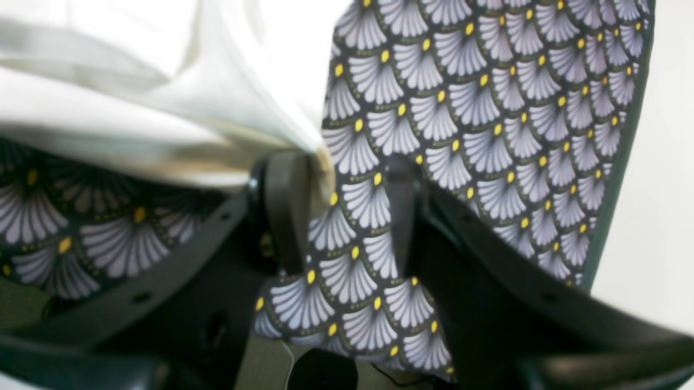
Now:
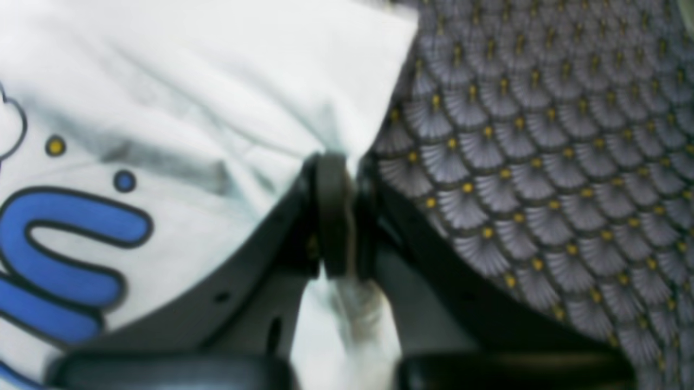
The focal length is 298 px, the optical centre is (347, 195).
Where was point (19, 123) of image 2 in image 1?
out of view
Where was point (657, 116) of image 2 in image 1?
out of view
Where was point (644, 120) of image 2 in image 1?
out of view
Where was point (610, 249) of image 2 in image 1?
out of view
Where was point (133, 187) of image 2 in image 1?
out of view
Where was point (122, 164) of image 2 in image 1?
out of view
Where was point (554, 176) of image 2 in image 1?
out of view
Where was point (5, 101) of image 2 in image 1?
out of view
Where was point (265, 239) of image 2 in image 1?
on the gripper
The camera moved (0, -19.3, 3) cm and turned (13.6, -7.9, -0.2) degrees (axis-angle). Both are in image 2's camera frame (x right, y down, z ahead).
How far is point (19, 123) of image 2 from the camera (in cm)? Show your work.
Match in image 1: out of view, so can't triangulate
Depth by eye ≈ 12.5 cm
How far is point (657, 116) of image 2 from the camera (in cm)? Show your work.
Match in image 1: out of view, so can't triangulate
Depth by eye ≈ 20.9 cm
